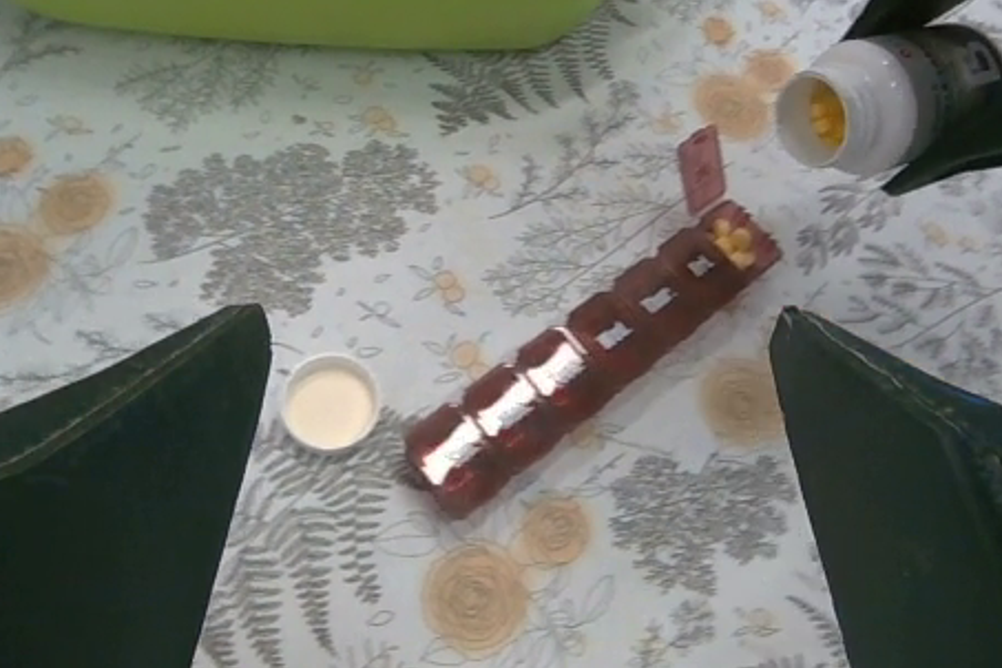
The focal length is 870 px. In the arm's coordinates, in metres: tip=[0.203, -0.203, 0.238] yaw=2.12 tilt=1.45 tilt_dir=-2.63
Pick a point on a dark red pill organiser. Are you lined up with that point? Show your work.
Dark red pill organiser: at (470, 447)
Where the gripper would land, going straight down: (390, 572)
Offset right in the picture ~ 0.024 m
Offset up in the picture ~ 0.043 m
Picture right, in the arm's axes = (cos(yaw), sin(yaw)) = (cos(2.12), sin(2.12)) = (-0.522, 0.853)
Picture up, in the arm's axes = (-sin(yaw), cos(yaw)) = (-0.853, -0.522)
Move = offset right * picture right + offset up * picture up = 0.024 * (-0.522, 0.853) + 0.043 * (-0.853, -0.522) = (-0.049, -0.002) m
Goal = tip + move = (0.203, -0.203) + (-0.049, -0.002) = (0.154, -0.205) m
Length of the move = sqrt((-0.049)**2 + (-0.002)**2) = 0.049 m
Lined up (within 0.02 m)? 0.049 >= 0.02, so no
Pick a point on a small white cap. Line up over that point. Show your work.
Small white cap: at (332, 392)
Where the gripper would land, going straight down: (390, 572)
Offset right in the picture ~ -0.030 m
Offset up in the picture ~ 0.069 m
Picture right, in the arm's axes = (cos(yaw), sin(yaw)) = (cos(2.12), sin(2.12)) = (-0.522, 0.853)
Picture up, in the arm's axes = (-sin(yaw), cos(yaw)) = (-0.853, -0.522)
Move = offset right * picture right + offset up * picture up = -0.030 * (-0.522, 0.853) + 0.069 * (-0.853, -0.522) = (-0.043, -0.062) m
Goal = tip + move = (0.203, -0.203) + (-0.043, -0.062) = (0.160, -0.265) m
Length of the move = sqrt((-0.043)**2 + (-0.062)**2) = 0.075 m
Lined up to begin with (within 0.02 m)? 0.075 >= 0.02, so no
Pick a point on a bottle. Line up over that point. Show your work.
Bottle: at (879, 96)
Where the gripper would land, going straight down: (390, 572)
Offset right in the picture ~ 0.141 m
Offset up in the picture ~ 0.135 m
Picture right, in the arm's axes = (cos(yaw), sin(yaw)) = (cos(2.12), sin(2.12)) = (-0.522, 0.853)
Picture up, in the arm's axes = (-sin(yaw), cos(yaw)) = (-0.853, -0.522)
Move = offset right * picture right + offset up * picture up = 0.141 * (-0.522, 0.853) + 0.135 * (-0.853, -0.522) = (-0.189, 0.050) m
Goal = tip + move = (0.203, -0.203) + (-0.189, 0.050) = (0.014, -0.153) m
Length of the move = sqrt((-0.189)**2 + 0.050**2) = 0.196 m
Lined up to begin with (within 0.02 m)? 0.196 >= 0.02, so no
